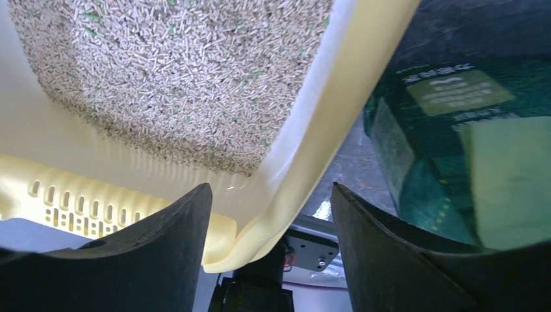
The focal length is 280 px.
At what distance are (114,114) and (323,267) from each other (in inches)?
13.19

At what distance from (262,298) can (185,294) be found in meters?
0.205

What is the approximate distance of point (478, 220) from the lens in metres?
0.117

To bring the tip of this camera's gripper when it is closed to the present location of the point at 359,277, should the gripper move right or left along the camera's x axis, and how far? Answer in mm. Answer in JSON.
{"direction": "right", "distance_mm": 31}

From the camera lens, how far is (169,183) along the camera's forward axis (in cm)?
33.2

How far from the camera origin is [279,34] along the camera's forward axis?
21.5 centimetres

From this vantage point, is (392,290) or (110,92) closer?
(392,290)

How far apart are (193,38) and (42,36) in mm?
134

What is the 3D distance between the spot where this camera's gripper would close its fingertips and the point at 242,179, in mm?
176

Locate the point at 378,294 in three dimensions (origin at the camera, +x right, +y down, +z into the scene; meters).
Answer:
(0.029, 0.038, 0.077)

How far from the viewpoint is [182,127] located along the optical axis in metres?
0.282

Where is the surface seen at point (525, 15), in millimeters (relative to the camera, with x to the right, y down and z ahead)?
(170, -96, 189)

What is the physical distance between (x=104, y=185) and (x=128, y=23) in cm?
13.6

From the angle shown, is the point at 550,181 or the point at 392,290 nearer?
the point at 392,290

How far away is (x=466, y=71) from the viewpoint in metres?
0.183

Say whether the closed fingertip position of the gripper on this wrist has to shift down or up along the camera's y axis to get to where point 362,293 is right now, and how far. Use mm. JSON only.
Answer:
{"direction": "down", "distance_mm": 27}

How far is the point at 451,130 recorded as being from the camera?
0.147 metres

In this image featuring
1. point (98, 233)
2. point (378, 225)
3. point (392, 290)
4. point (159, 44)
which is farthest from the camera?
point (98, 233)

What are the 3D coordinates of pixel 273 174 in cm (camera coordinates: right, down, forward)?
(-0.1, 2.0, 30.6)

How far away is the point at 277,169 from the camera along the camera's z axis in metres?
0.301

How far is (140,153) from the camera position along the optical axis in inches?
12.35

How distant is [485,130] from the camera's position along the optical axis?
140mm

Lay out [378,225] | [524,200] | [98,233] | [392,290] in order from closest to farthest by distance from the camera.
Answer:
[392,290]
[378,225]
[524,200]
[98,233]

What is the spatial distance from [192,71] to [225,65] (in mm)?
30

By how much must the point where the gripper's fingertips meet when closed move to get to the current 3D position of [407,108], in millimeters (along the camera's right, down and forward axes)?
(85, -48, 25)

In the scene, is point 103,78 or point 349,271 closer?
point 349,271

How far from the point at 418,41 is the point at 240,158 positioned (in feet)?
0.633
